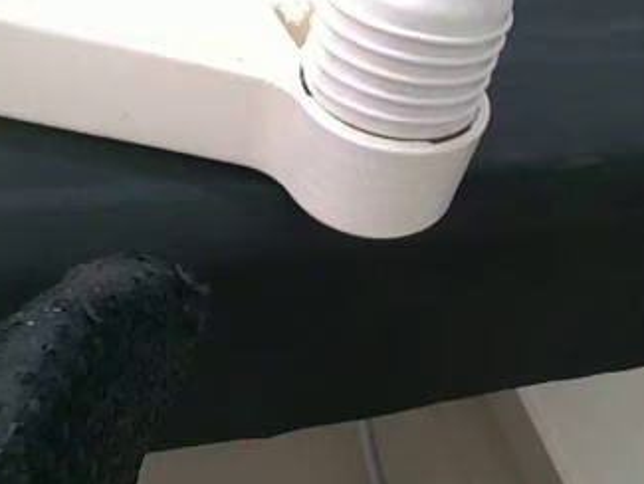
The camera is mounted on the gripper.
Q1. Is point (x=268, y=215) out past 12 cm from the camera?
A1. yes

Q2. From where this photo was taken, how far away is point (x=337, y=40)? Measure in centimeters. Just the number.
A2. 19.4

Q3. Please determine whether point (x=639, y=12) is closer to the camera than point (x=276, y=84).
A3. no

